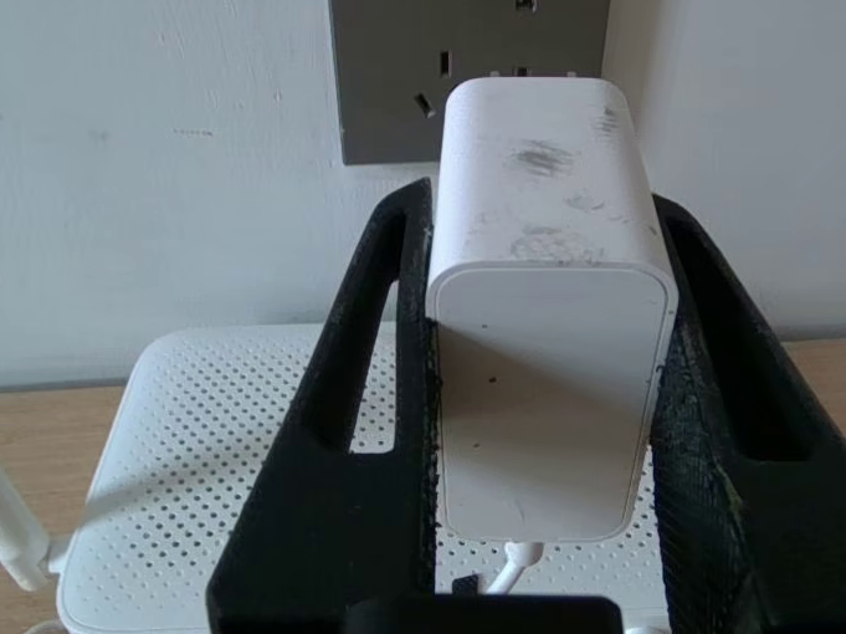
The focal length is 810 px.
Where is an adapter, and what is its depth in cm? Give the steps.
Location: (548, 286)
Endpoints: (426, 312), (675, 312)
Span in the image = 675 - 426 = 249 px
Actual span ≈ 3.0 cm
Depth = focal length · actual span / span in the image = 810 · 3.0 / 249 = 9.8 cm
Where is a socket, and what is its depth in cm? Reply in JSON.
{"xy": [413, 100], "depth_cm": 26.1}
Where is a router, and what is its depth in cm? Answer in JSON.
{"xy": [189, 463], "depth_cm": 26.3}
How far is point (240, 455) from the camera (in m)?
0.27
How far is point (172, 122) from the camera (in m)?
0.27
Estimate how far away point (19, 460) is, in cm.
30.2
